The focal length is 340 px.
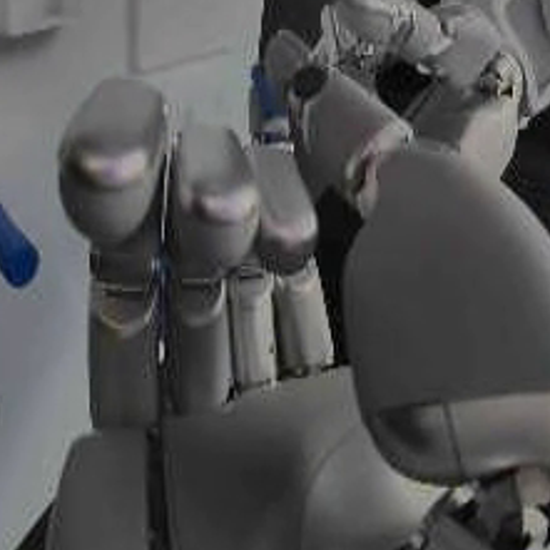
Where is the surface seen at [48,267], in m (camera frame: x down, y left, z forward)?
(0.003, 0.133, 0.177)

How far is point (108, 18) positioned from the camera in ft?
0.497

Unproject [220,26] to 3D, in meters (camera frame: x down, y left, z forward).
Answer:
(-0.153, 0.048, 0.232)

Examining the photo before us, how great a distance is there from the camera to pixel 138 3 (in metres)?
0.159

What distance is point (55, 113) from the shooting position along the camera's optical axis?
0.486 ft

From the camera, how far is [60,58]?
0.138m

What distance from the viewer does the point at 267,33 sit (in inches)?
12.23

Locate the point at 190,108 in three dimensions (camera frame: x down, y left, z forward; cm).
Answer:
(-9.9, 6.7, 23.9)

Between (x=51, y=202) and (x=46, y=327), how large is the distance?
0.217 feet

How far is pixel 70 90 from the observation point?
151mm

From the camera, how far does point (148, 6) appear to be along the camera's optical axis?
0.165m

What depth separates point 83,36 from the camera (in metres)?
0.143

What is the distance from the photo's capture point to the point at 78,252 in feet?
0.645
